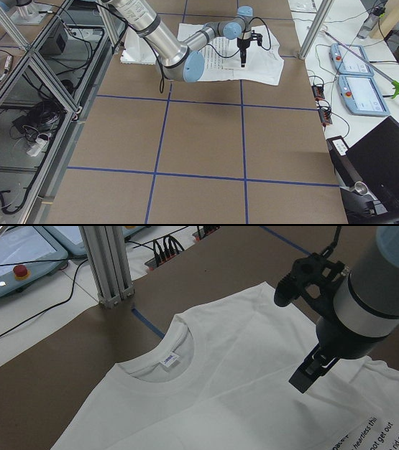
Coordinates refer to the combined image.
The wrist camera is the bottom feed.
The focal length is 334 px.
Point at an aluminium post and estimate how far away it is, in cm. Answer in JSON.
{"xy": [102, 240], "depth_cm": 54.2}
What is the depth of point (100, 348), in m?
0.600
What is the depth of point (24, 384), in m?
0.555
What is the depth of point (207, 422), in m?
0.524
